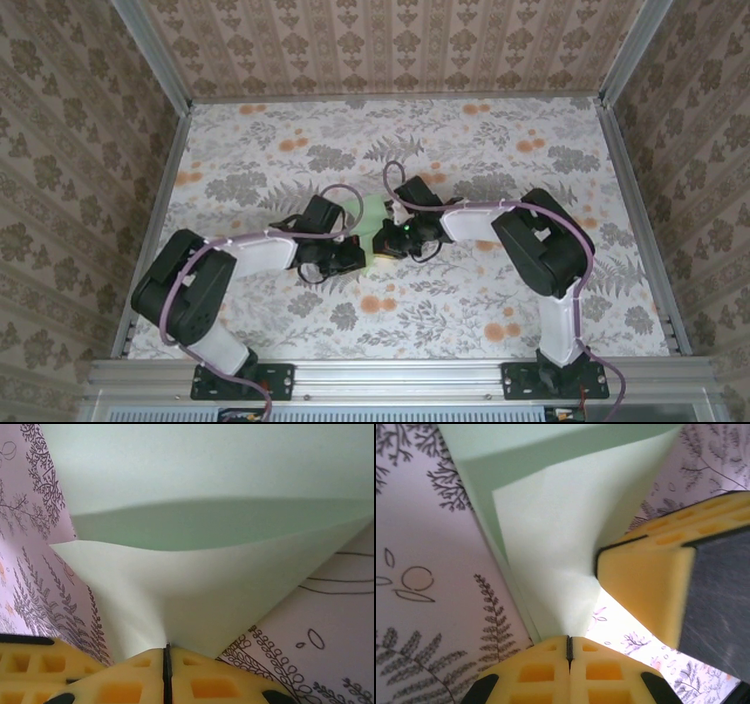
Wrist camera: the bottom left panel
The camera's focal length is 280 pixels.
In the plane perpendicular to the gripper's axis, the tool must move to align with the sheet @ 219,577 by 1.2 centimeters to the right and 3.8 centimeters up.
